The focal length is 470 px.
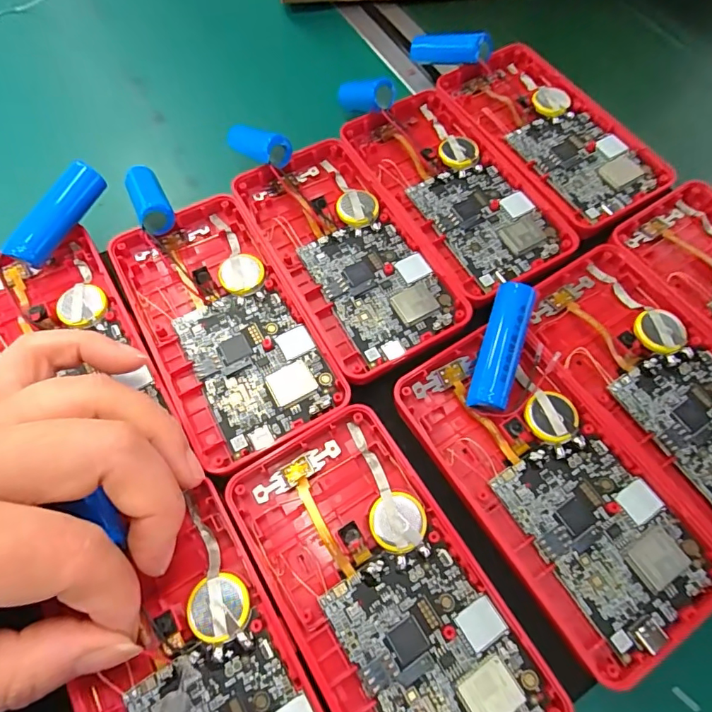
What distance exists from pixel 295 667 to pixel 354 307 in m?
0.13

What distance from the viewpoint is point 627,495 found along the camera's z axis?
16.9 cm

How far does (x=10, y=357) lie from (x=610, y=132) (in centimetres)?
28.7

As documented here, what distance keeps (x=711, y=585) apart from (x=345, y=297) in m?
0.17

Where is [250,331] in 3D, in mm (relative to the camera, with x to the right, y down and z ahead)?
(-45, -10, 196)

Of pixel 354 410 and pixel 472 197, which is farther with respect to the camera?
pixel 472 197

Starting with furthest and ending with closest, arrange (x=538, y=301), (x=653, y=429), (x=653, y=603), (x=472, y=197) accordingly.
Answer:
1. (x=472, y=197)
2. (x=538, y=301)
3. (x=653, y=429)
4. (x=653, y=603)

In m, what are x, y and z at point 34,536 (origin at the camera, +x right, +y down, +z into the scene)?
(-0.080, 0.045, 0.115)

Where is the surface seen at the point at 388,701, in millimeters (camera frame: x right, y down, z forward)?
(10, 106, 142)

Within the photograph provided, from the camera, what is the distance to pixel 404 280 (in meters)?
0.21

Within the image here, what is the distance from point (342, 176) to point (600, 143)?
0.439 ft

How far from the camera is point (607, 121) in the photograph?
0.24 m

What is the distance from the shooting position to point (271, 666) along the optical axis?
146mm

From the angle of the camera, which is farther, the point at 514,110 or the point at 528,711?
the point at 514,110

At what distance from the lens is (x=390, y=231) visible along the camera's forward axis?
0.22 meters

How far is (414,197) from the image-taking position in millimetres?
225

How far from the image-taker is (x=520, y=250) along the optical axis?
8.34 inches

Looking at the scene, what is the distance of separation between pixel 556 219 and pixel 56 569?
22.8 centimetres

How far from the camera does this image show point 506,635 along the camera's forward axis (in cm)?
15.1

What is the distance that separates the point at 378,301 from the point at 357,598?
0.12 m

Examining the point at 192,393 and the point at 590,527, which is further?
the point at 192,393

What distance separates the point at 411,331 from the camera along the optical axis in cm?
19.6

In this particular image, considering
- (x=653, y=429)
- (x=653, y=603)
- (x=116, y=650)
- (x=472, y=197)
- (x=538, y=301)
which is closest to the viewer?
(x=116, y=650)
